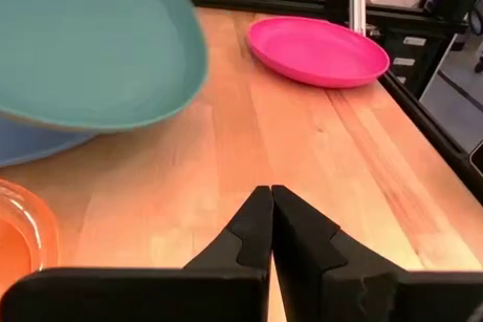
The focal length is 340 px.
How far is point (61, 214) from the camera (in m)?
0.230
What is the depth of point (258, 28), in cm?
48.1
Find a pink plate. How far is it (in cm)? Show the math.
Pixel: (307, 47)
Edge pixels: (248, 36), (387, 68)
Size in pixels = √((387 - 248)² + (68 - 36)²) = 143 px
True size ≈ 18.7 cm
Depth = focal length × true size / size in pixels = 340 × 18.7 / 143 = 44.5 cm
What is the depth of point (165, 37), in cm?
30.6
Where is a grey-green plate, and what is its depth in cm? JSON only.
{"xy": [50, 31], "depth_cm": 25.0}
